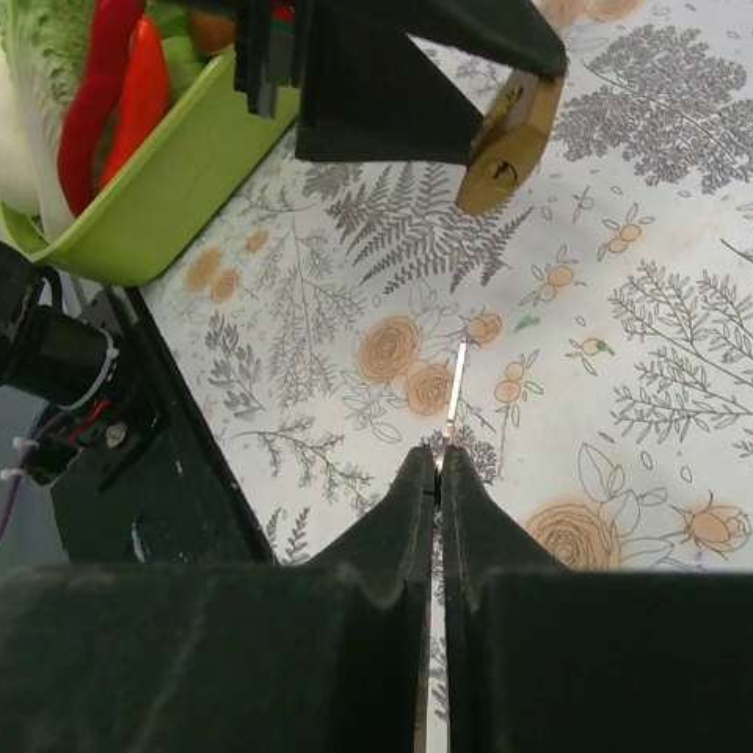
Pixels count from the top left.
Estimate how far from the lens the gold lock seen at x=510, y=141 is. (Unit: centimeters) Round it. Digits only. 19
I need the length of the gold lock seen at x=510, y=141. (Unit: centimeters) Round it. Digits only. 5
